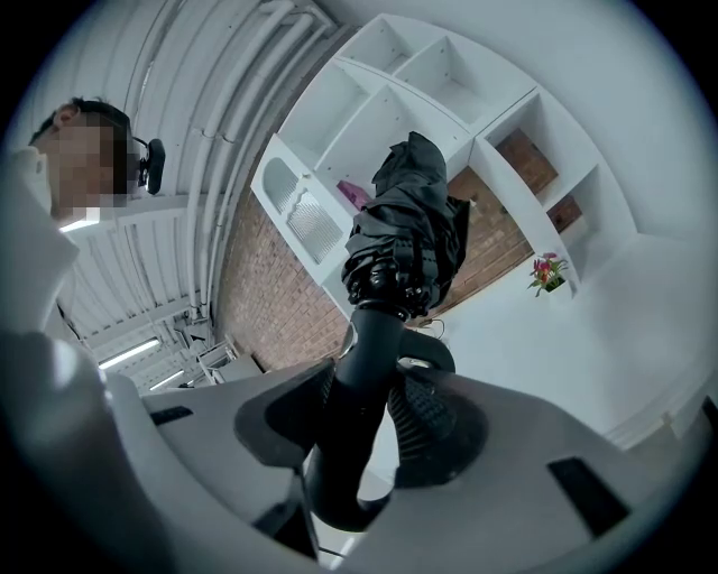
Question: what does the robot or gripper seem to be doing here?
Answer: it seems to be holding or moving a folded black umbrella near a white shelf unit.

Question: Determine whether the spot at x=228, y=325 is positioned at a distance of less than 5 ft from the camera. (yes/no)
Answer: No

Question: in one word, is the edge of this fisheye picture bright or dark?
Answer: dark

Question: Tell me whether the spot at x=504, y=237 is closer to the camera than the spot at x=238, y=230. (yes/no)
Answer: Yes

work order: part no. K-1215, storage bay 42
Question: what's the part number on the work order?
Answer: the part number is K-1215.

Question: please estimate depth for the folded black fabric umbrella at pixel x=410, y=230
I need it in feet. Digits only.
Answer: 0.3

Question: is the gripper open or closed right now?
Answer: closed around something

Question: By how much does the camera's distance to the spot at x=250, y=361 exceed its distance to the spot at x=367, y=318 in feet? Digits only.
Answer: 6.8

